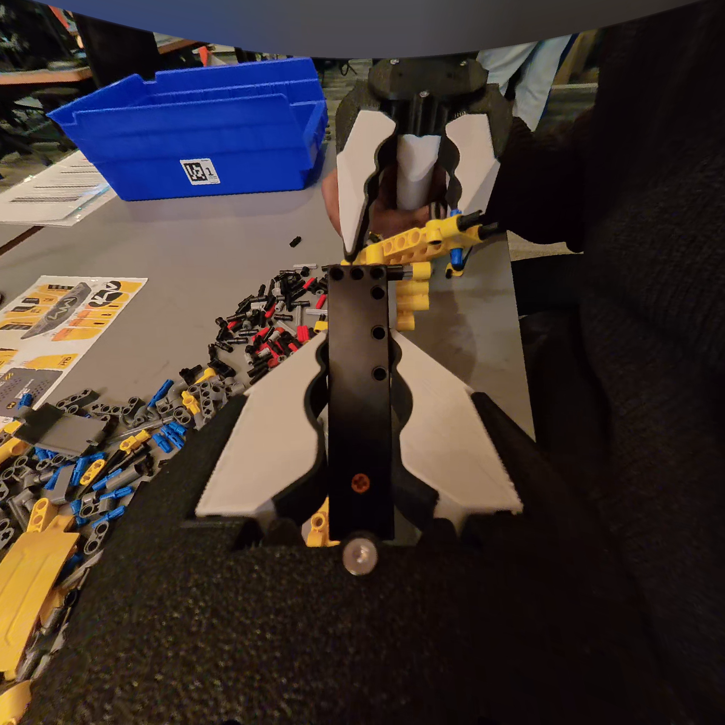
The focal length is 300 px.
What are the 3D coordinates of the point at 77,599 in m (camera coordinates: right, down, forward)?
(-0.134, 0.111, 0.143)

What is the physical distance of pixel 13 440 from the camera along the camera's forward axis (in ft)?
0.651

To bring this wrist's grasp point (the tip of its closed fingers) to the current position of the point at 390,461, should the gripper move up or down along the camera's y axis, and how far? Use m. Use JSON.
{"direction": "down", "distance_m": 0.051}

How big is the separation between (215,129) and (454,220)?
1.231 feet

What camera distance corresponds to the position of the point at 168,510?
0.062m

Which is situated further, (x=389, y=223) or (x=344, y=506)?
(x=389, y=223)

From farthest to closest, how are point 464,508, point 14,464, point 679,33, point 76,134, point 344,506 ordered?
point 76,134
point 14,464
point 679,33
point 344,506
point 464,508

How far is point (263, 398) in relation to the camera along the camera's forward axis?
0.092 meters

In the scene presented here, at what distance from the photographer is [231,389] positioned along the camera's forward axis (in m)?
0.213

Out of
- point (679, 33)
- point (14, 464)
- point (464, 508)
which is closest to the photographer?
point (464, 508)

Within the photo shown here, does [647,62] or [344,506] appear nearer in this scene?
[344,506]

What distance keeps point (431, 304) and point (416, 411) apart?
18.9 centimetres

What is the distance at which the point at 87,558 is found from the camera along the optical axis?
0.522 ft

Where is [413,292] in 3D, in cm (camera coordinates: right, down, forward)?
(2.3, -3.2, 14.1)

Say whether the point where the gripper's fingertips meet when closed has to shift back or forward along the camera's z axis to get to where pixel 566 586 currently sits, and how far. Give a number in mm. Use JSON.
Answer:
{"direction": "back", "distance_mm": 101}

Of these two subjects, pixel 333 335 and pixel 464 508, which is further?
pixel 333 335

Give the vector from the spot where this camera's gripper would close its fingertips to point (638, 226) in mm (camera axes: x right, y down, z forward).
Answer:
(149, -59, 12)

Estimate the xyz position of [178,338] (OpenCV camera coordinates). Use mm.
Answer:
(-156, -20, 258)

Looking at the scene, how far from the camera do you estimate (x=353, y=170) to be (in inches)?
6.26

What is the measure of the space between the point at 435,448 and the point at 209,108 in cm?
44.0

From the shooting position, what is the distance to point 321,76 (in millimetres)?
3995

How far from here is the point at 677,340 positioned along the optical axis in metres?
0.150

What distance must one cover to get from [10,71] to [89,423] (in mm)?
2656

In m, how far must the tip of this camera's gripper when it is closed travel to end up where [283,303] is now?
0.141

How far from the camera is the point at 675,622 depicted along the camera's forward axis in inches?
5.50

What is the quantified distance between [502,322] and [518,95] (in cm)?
214.9

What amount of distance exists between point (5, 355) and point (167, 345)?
14.2 cm
